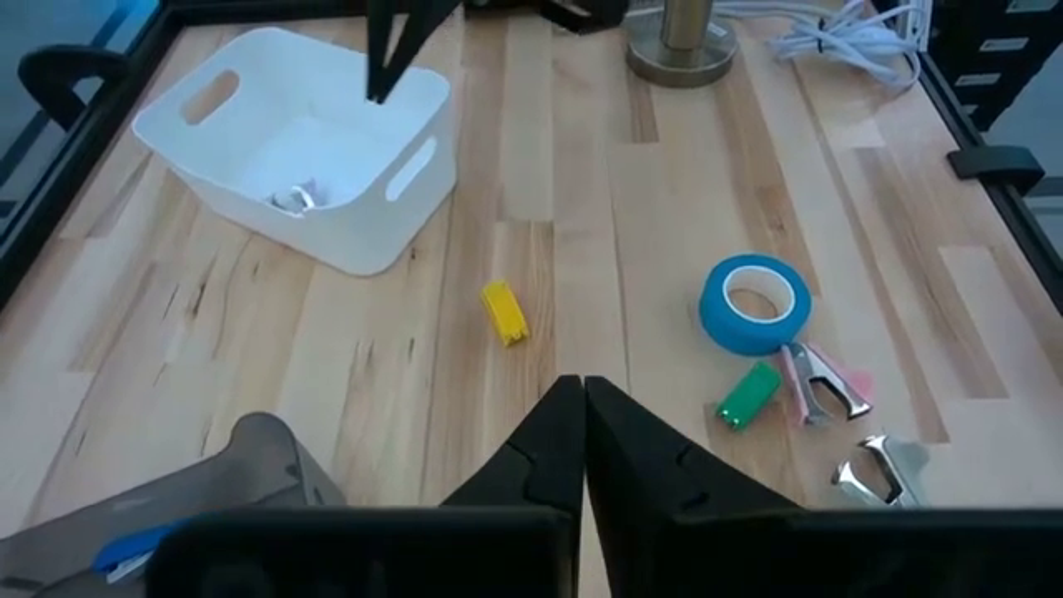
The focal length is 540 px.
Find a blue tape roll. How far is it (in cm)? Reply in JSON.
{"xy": [748, 334], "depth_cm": 31.8}
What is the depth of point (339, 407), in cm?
33.3
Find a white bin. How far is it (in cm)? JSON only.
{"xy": [296, 135], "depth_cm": 46.6}
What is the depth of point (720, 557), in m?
0.047
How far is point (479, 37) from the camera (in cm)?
53.6
